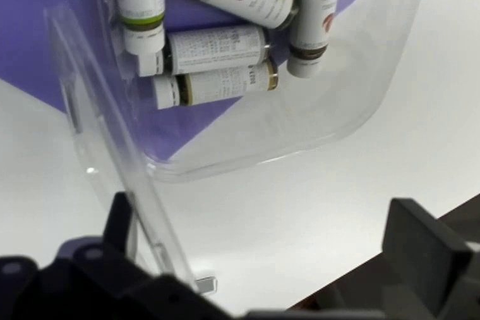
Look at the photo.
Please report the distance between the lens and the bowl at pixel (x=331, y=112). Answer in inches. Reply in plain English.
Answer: From where the picture was taken, the bowl at pixel (x=331, y=112) is about 14.3 in away.
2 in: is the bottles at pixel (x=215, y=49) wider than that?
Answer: nope
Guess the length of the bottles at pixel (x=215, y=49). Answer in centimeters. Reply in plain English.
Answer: The actual length of the bottles at pixel (x=215, y=49) is close to 7.7 cm.
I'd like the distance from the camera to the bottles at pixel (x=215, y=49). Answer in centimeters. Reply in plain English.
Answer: In this image, the depth of the bottles at pixel (x=215, y=49) is roughly 25.9 cm.
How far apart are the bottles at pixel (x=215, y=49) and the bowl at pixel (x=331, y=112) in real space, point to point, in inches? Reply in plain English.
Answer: The vector from the bottles at pixel (x=215, y=49) to the bowl at pixel (x=331, y=112) has a length of 5.8 in.
